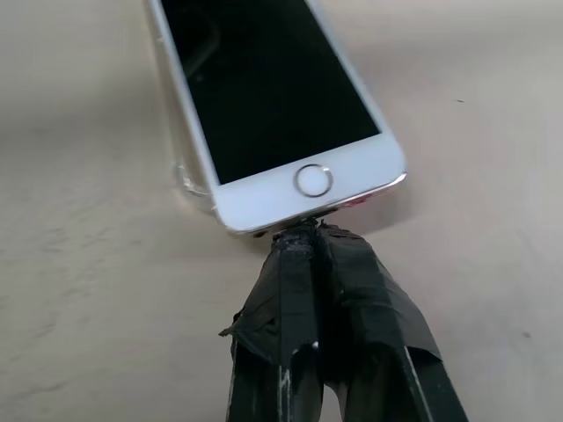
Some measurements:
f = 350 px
Depth of pixel (x=150, y=367) from the viewer? Reply in plain English.

Pixel (x=150, y=367) is at a depth of 0.091 metres.

Depth of pixel (x=521, y=327) from the viewer? Reply in plain English.

Pixel (x=521, y=327) is at a depth of 0.103 metres.

Depth of pixel (x=109, y=365) from the viewer? Reply in plain English.

Pixel (x=109, y=365) is at a depth of 0.091 metres.

Depth of pixel (x=40, y=345) from the viewer? Reply in plain English.

Pixel (x=40, y=345) is at a depth of 0.092 metres.

Depth of pixel (x=156, y=134) from the viewer? Reply in plain English.

Pixel (x=156, y=134) is at a depth of 0.115 metres.

Depth of pixel (x=374, y=142) from the viewer? Reply in plain English.

Pixel (x=374, y=142) is at a depth of 0.104 metres.

Guess how far pixel (x=505, y=311) is from the lens. Reply in plain English.

From the viewpoint of this photo, pixel (x=505, y=311) is 0.105 metres away.

What's the 3D distance pixel (x=521, y=327) to pixel (x=374, y=142)? Reply in plain English.

A straight line from pixel (x=521, y=327) to pixel (x=374, y=142) would be 0.071 metres long.

